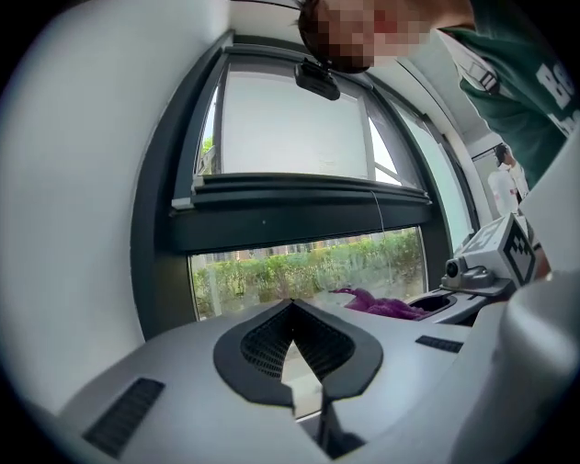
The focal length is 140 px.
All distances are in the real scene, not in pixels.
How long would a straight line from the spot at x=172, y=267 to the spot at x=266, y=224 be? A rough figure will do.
Close to 169 mm.

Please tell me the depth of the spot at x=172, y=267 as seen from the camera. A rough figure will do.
Maybe 173 mm.

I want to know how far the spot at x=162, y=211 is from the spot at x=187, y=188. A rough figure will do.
approx 55 mm

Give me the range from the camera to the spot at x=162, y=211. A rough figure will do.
161 mm.

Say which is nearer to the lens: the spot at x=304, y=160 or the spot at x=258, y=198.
The nearer one is the spot at x=258, y=198.

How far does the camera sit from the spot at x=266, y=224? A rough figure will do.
Approximately 241 mm.

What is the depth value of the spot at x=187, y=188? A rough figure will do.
Somewhere near 190 mm.

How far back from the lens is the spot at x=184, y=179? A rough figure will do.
Around 191 mm.

